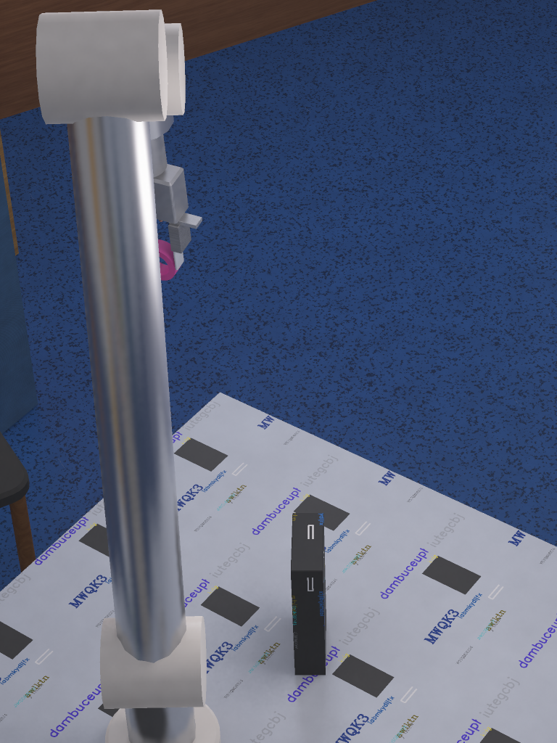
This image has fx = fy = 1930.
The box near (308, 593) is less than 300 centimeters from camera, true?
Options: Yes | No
Yes
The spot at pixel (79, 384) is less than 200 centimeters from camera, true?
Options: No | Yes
No
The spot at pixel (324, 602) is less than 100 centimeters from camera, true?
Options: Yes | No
No
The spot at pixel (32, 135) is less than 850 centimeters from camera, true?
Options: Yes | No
Yes
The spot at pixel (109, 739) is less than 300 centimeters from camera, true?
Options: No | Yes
Yes
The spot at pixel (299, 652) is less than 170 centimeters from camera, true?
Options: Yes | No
No
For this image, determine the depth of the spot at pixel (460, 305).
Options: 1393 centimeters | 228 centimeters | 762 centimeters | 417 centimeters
417 centimeters
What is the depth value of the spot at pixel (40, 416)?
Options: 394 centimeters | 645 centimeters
394 centimeters
